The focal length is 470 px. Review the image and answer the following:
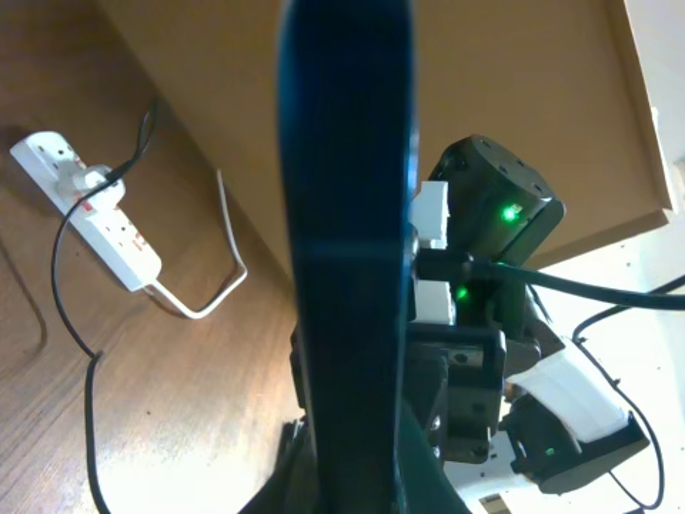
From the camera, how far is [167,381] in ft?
1.923

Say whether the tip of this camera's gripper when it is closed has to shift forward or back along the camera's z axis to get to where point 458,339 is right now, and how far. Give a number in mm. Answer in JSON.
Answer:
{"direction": "forward", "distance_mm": 112}

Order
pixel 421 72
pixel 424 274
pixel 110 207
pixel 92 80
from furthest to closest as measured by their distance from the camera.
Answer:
pixel 421 72 → pixel 92 80 → pixel 110 207 → pixel 424 274

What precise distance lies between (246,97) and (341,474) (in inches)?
35.30

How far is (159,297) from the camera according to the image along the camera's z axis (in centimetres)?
63.9

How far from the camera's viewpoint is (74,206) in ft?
1.758

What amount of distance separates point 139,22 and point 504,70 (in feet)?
2.110

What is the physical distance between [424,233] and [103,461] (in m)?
0.437

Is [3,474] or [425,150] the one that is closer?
[3,474]

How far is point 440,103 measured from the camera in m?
0.819

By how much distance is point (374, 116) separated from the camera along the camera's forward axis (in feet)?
0.138

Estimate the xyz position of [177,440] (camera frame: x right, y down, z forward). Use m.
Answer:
(-0.193, 0.216, 0.559)

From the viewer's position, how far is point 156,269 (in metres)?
0.620

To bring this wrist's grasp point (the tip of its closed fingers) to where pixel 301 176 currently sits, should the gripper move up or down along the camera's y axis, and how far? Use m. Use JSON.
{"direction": "up", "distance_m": 0.041}

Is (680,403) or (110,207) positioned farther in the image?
(680,403)

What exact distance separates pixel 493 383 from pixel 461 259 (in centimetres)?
6.4

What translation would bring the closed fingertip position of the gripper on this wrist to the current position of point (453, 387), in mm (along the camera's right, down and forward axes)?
(47, 29, 125)

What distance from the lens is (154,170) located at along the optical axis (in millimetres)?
758

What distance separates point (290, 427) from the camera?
791 mm

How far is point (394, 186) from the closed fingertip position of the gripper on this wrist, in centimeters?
6.5

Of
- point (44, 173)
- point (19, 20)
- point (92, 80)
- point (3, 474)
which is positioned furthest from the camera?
point (92, 80)

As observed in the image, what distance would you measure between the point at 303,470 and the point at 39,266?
53.2 centimetres

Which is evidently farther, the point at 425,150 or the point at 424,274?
the point at 425,150

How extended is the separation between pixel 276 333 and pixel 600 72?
2.444 ft

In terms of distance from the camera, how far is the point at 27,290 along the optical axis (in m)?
0.475

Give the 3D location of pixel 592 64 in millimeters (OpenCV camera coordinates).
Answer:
(432, -331, 764)

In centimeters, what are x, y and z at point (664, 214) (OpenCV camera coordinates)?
(63.4, -8.3, 86.1)
